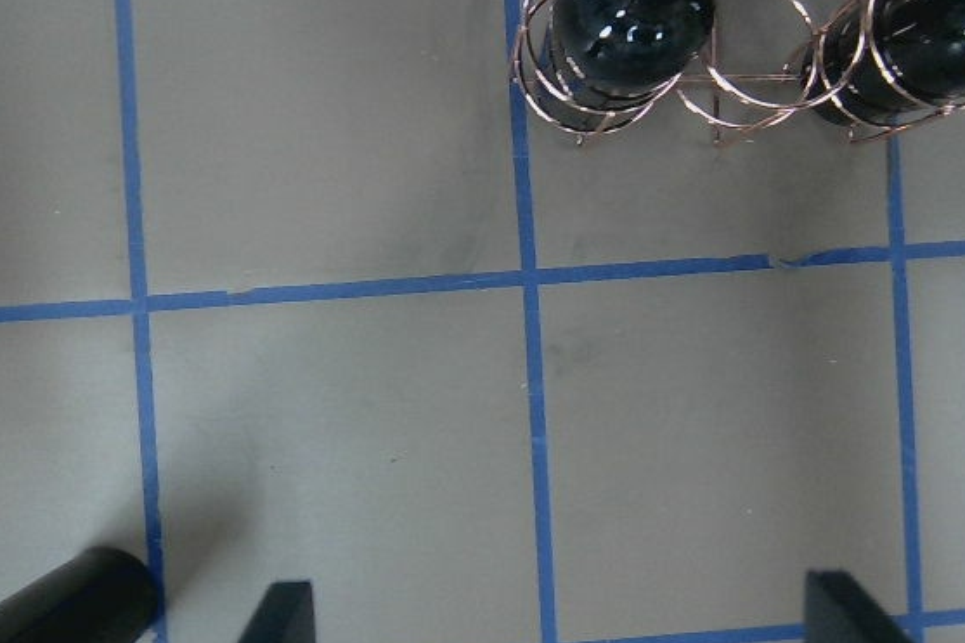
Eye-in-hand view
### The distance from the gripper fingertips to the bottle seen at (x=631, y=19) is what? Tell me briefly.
roughly 243 millimetres

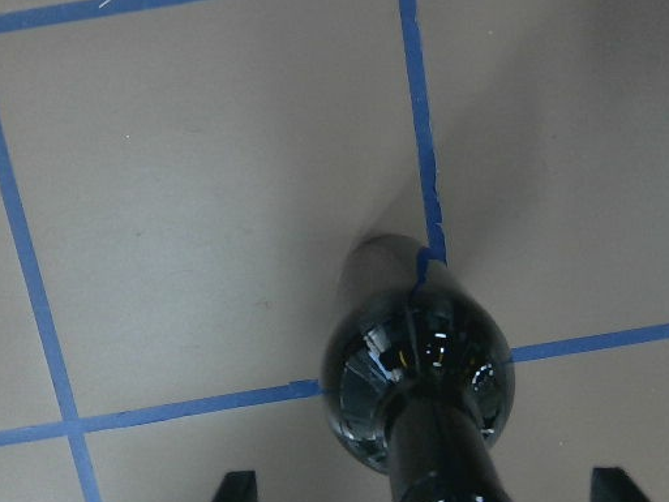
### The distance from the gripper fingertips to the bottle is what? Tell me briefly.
roughly 42 millimetres

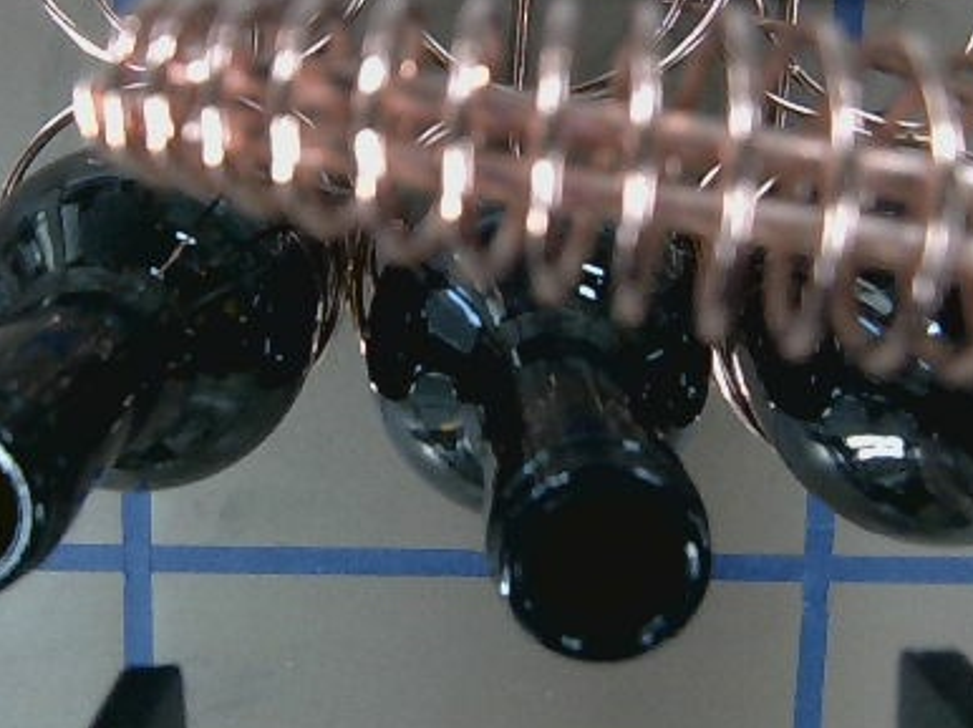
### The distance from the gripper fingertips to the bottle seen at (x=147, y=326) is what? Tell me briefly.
roughly 81 millimetres

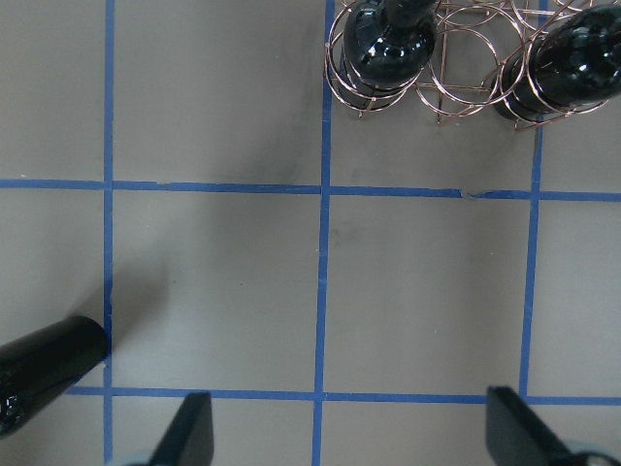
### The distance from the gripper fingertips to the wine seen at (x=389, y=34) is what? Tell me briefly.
roughly 252 millimetres

